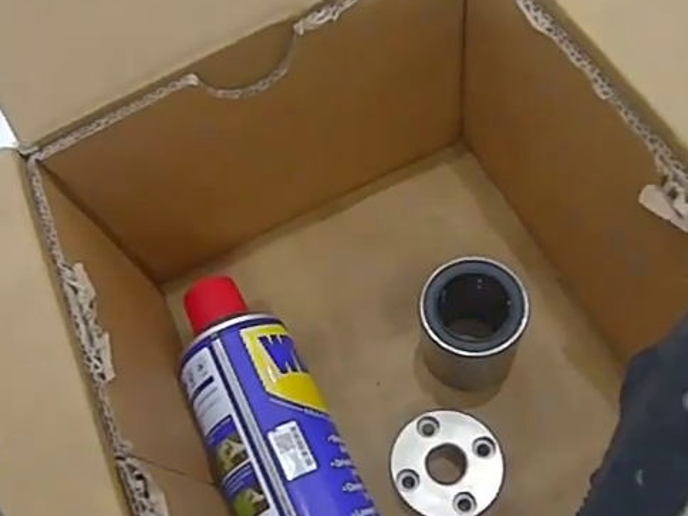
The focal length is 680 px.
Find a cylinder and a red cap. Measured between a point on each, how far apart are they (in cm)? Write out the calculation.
Cylinder: at (472, 307), depth ≈ 34.6 cm
Red cap: at (212, 297), depth ≈ 37.6 cm
Difference across the image ≈ 13.7 cm
Depth difference = 37.6 - 34.6 = 3.0 cm
Total distance = sqrt(difference across the image^2 + depth difference^2) = sqrt(13.7^2 + 3.0^2) = 14.0 cm
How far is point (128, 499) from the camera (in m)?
0.236
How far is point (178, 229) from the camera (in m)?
0.395
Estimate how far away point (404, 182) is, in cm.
43.6
